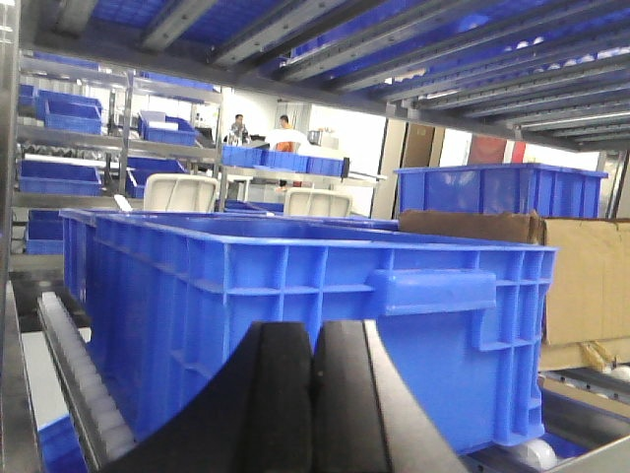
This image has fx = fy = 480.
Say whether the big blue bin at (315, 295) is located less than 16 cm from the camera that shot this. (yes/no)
no
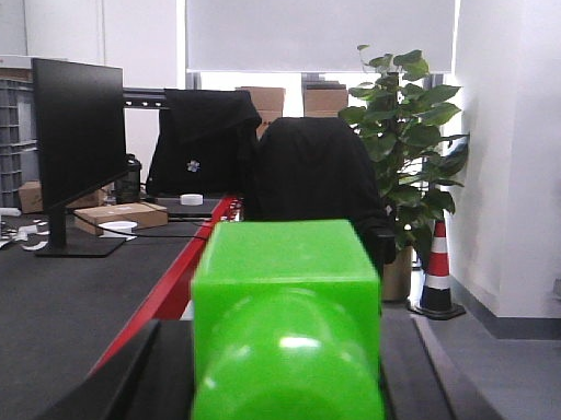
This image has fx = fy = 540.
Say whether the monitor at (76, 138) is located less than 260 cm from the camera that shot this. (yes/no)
yes
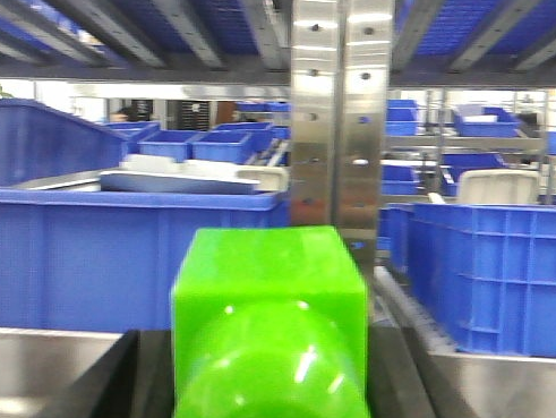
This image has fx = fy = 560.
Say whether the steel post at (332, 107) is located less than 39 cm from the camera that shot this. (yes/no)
no
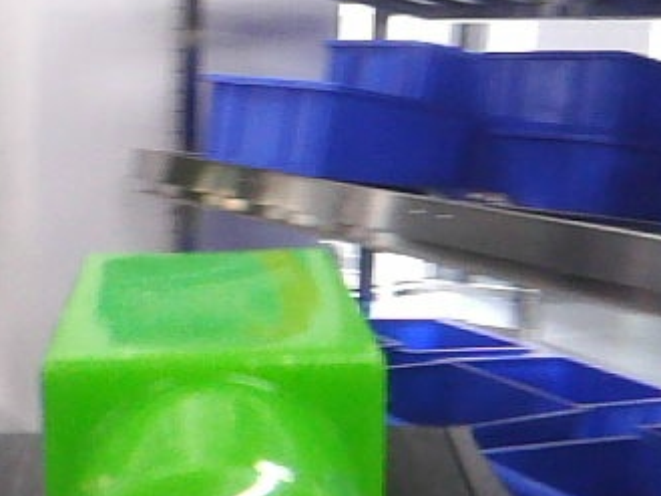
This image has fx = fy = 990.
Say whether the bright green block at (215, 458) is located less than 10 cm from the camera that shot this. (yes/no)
yes
